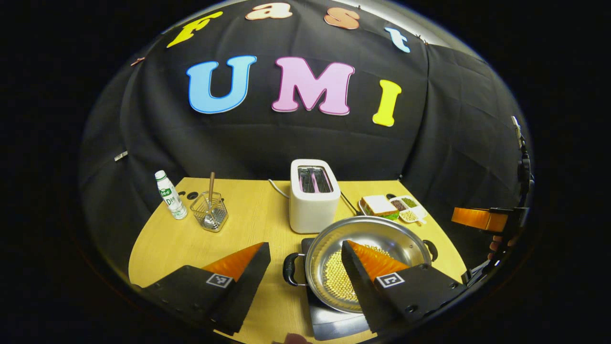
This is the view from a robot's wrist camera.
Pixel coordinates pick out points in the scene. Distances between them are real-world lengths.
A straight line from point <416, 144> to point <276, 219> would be 95.9 centimeters long.
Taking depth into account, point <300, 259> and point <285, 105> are 64.6 centimeters apart.
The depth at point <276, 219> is 47.0 centimeters.
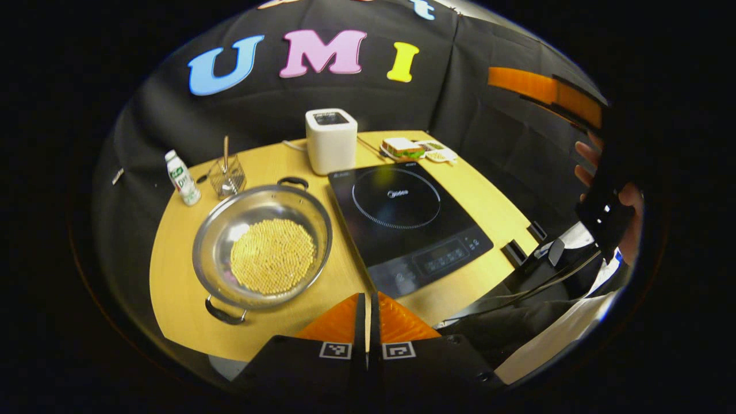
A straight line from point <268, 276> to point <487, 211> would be 54.2 centimeters long.
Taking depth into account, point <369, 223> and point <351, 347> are 26.5 centimeters apart.
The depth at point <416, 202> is 36.7 centimeters.
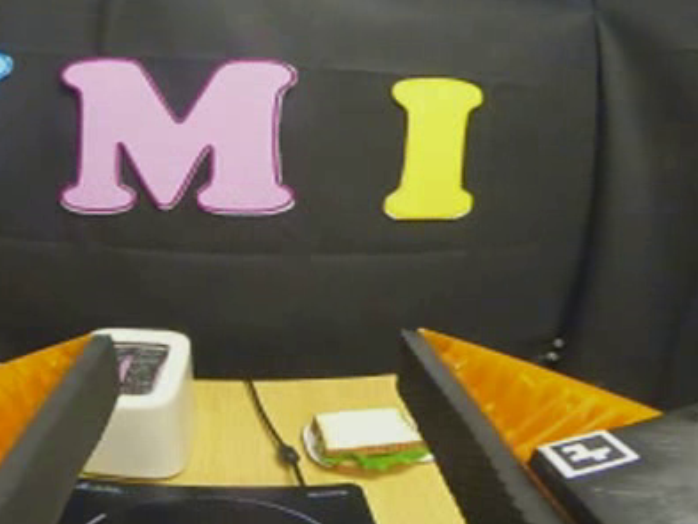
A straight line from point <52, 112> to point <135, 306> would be 35.1 centimeters long.
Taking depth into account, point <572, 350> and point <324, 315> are 51.2 centimeters apart.
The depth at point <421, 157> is 80.9 centimeters.
